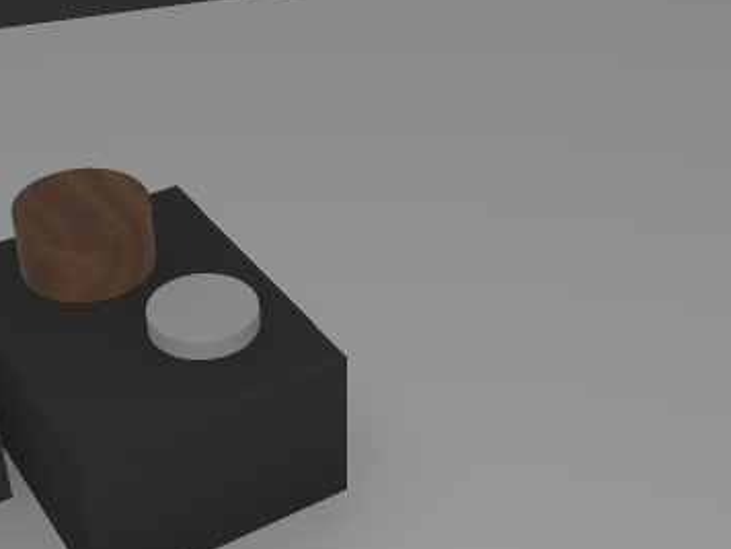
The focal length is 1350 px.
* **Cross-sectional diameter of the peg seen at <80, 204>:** 0.041 meters
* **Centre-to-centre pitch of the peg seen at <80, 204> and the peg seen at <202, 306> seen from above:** 0.049 meters
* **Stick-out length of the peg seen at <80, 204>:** 0.021 meters
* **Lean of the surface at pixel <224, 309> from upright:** 90°
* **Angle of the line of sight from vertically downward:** 54°
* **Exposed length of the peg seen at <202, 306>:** 0.006 meters
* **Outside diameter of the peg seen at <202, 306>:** 0.032 meters
